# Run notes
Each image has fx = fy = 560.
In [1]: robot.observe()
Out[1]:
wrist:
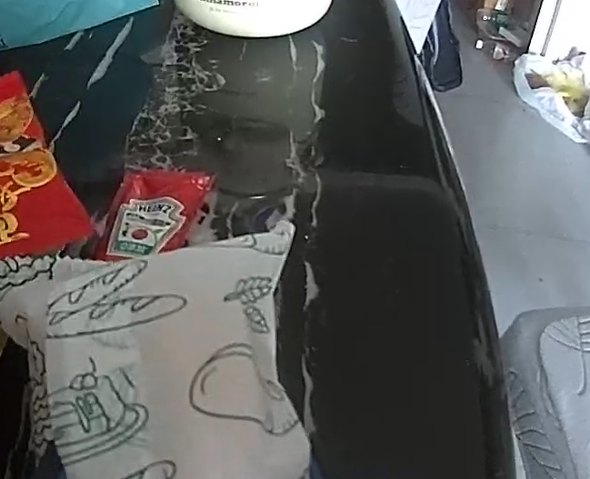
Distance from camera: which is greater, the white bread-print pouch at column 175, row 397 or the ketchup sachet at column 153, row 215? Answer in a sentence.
Comparing how far the white bread-print pouch at column 175, row 397 and the ketchup sachet at column 153, row 215 are from the camera, the farther is the ketchup sachet.
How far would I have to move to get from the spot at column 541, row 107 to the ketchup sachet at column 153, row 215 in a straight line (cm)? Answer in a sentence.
The segment joining the spot at column 541, row 107 and the ketchup sachet at column 153, row 215 has a length of 180 cm.
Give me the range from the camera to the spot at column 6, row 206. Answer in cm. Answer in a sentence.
The spot at column 6, row 206 has a depth from the camera of 15 cm.
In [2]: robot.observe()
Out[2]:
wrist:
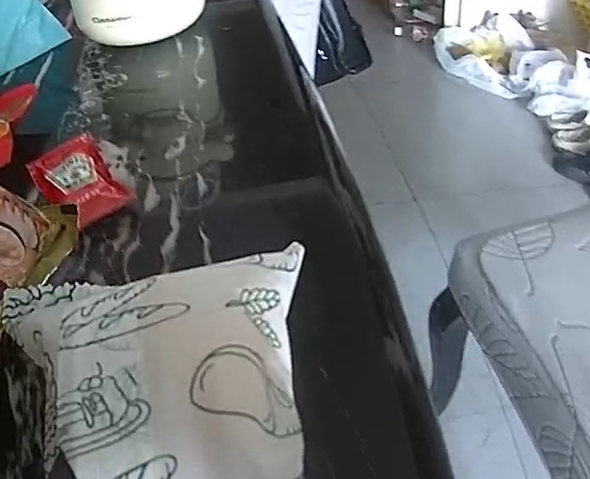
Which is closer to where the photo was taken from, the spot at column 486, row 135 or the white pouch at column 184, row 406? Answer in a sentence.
Between the spot at column 486, row 135 and the white pouch at column 184, row 406, the one closer to the camera is the white pouch at column 184, row 406.
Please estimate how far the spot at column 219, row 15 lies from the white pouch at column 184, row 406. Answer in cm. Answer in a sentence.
The distance from the spot at column 219, row 15 to the white pouch at column 184, row 406 is 38 cm.
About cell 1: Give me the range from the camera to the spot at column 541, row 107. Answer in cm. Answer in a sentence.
Along the camera's viewing axis, the spot at column 541, row 107 is 171 cm out.
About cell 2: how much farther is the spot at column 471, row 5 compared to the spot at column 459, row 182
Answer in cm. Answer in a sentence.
The extra depth of the spot at column 471, row 5 over the spot at column 459, row 182 is 45 cm.
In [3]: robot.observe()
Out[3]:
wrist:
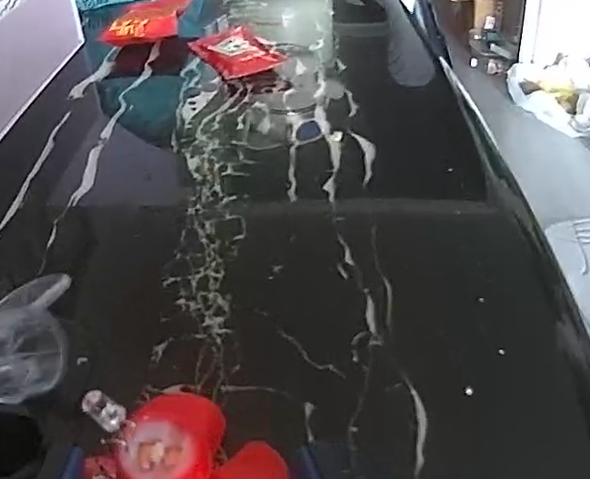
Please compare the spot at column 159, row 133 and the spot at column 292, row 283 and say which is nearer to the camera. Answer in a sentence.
In the comparison between the spot at column 159, row 133 and the spot at column 292, row 283, the closer to the camera is the spot at column 292, row 283.
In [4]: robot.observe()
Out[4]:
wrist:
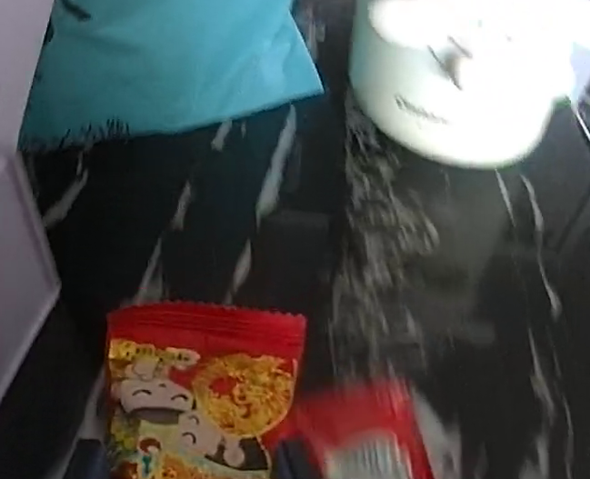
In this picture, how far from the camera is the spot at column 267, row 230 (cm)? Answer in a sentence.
Along the camera's viewing axis, the spot at column 267, row 230 is 21 cm out.
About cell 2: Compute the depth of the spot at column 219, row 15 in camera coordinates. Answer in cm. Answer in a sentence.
The spot at column 219, row 15 is at a depth of 41 cm.
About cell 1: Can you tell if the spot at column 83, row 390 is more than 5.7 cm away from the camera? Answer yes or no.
yes
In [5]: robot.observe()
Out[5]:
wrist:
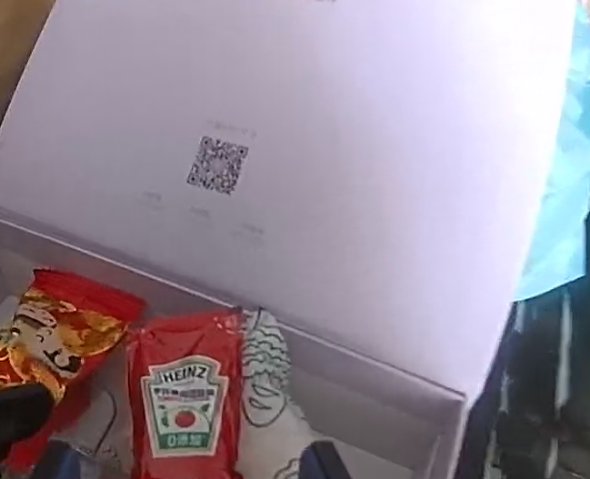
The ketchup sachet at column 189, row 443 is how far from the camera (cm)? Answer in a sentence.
The ketchup sachet at column 189, row 443 sits 14 cm from the camera.
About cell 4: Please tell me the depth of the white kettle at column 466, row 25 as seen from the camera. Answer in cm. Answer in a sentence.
Measured from the camera, the white kettle at column 466, row 25 is 18 cm away.
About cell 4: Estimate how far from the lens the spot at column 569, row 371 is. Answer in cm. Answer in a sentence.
The estimated depth of the spot at column 569, row 371 from the camera is 18 cm.
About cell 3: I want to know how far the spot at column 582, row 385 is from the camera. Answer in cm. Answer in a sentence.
From the lens, the spot at column 582, row 385 is about 15 cm away.
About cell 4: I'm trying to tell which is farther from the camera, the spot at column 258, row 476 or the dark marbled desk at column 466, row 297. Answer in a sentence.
Of the pair the spot at column 258, row 476 and the dark marbled desk at column 466, row 297, the one farther out is the dark marbled desk at column 466, row 297.
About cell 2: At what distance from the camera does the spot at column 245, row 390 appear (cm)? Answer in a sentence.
As far as I can tell, the spot at column 245, row 390 is 11 cm from the camera.
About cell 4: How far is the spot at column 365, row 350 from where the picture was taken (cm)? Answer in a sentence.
The camera is separated from the spot at column 365, row 350 by 17 cm.
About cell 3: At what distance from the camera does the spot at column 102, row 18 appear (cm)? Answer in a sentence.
Seen from the camera, the spot at column 102, row 18 lies at a depth of 41 cm.
